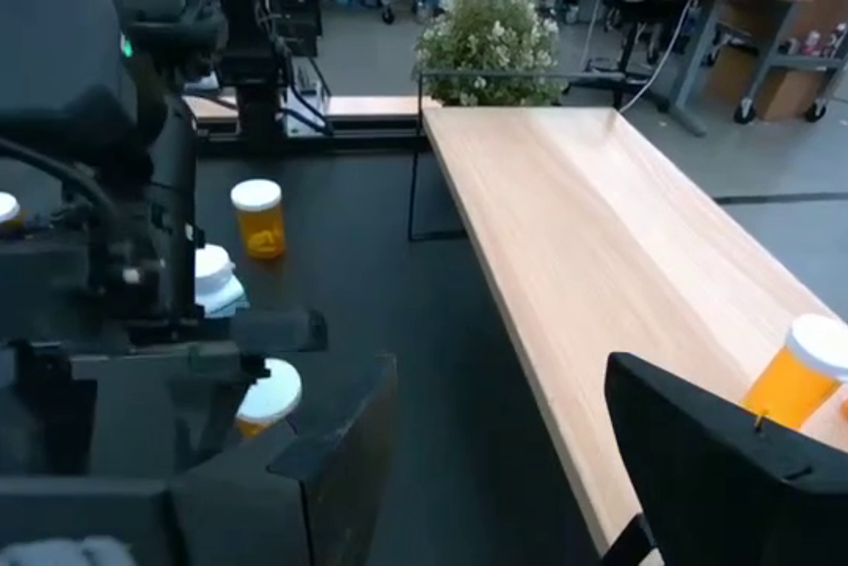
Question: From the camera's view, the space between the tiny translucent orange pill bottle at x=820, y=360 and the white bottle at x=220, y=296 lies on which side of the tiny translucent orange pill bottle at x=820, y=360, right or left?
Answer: left

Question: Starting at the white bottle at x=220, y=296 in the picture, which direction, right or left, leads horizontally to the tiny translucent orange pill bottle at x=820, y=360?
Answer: right

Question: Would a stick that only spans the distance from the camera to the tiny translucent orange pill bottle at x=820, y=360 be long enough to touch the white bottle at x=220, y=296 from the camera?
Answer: no

